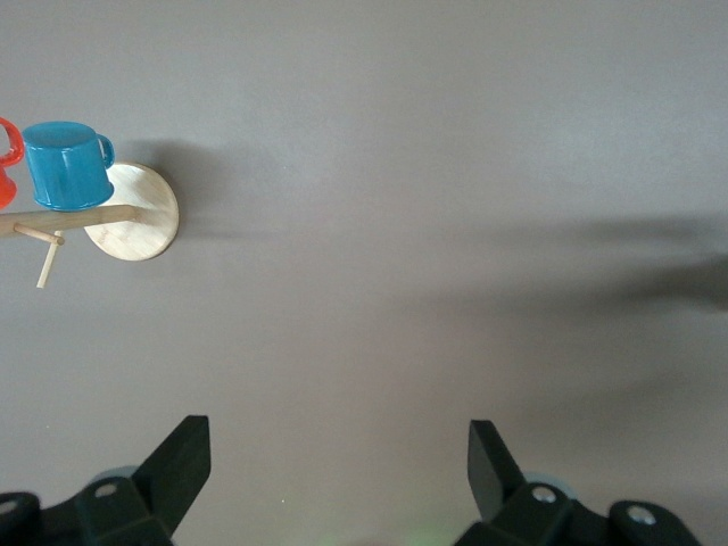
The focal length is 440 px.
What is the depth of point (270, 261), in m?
0.604
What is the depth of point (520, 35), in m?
0.539
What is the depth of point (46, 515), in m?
0.105
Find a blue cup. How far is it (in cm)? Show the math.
Position in the image: (69, 158)
Endpoints: (65, 122), (76, 210)
Apparent size = sqrt((76 - 65)**2 + (210 - 122)**2) = 89 px
Physical size ~ 9.0 cm
Distance = focal length * physical size / apparent size = 440 * 9.0 / 89 = 44.5 cm
